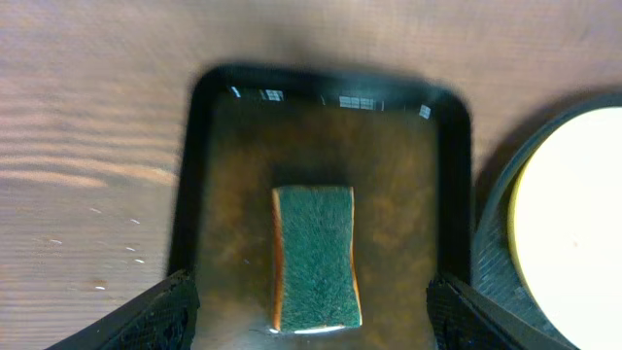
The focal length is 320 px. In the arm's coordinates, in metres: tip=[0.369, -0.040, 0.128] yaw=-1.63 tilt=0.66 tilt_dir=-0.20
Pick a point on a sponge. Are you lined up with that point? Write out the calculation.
Sponge: at (314, 258)
Where the gripper would land, going straight down: (294, 261)
Offset right in the picture ≈ 0.013 m
Offset up in the picture ≈ 0.002 m
Picture right, in the arm's axes = (cos(yaw), sin(yaw)) = (cos(-1.63), sin(-1.63)) = (-0.059, -0.998)
Picture up, in the arm's axes = (-sin(yaw), cos(yaw)) = (0.998, -0.059)
Move = offset right * picture right + offset up * picture up = 0.013 * (-0.059, -0.998) + 0.002 * (0.998, -0.059) = (0.001, -0.013) m
Target = tip + move = (0.369, -0.040) + (0.001, -0.013) = (0.370, -0.053) m
Distance to move = sqrt(0.001^2 + (-0.013)^2) = 0.013 m
Lined up (within 0.02 m)? 0.013 < 0.02, so yes
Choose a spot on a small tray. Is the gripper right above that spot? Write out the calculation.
Small tray: at (449, 185)
Where the gripper would land, going straight down: (294, 261)
Offset right in the picture ≈ 0.111 m
Offset up in the picture ≈ 0.052 m
Picture right, in the arm's axes = (cos(yaw), sin(yaw)) = (cos(-1.63), sin(-1.63)) = (-0.059, -0.998)
Picture up, in the arm's axes = (-sin(yaw), cos(yaw)) = (0.998, -0.059)
Move = offset right * picture right + offset up * picture up = 0.111 * (-0.059, -0.998) + 0.052 * (0.998, -0.059) = (0.045, -0.114) m
Target = tip + move = (0.369, -0.040) + (0.045, -0.114) = (0.414, -0.154) m
Distance to move = sqrt(0.045^2 + (-0.114)^2) = 0.123 m
Lined up (within 0.02 m)? 0.123 >= 0.02, so no
